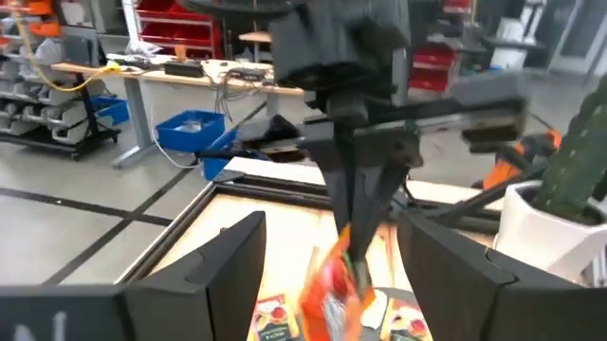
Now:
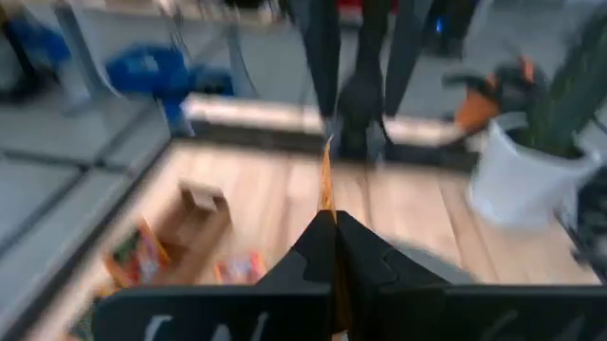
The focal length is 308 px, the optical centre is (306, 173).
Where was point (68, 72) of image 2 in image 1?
[126, 134]
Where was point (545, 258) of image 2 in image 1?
hidden
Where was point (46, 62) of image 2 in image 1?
[109, 125]
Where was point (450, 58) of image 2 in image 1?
hidden
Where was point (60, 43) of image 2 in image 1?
[123, 109]
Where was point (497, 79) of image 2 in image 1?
[525, 148]
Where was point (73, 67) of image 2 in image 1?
[131, 130]
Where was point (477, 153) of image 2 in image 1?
[499, 217]
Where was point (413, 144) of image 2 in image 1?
[437, 206]
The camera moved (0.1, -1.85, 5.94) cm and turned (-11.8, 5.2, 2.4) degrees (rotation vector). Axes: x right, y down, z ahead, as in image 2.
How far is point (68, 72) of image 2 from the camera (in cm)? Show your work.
Match in image 1: (126, 134)
Lens distortion: small
Corrected for the turn = (126, 134) rotated by (11.8, -5.2, -2.4) degrees = (73, 71)
Disparity in x = 73 − 68 = 5 px, too small to triangulate
Estimated depth ≈ 277.1 cm
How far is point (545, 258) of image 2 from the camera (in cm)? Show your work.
Match in image 1: hidden, so can't triangulate
Estimated depth ≈ 46.6 cm
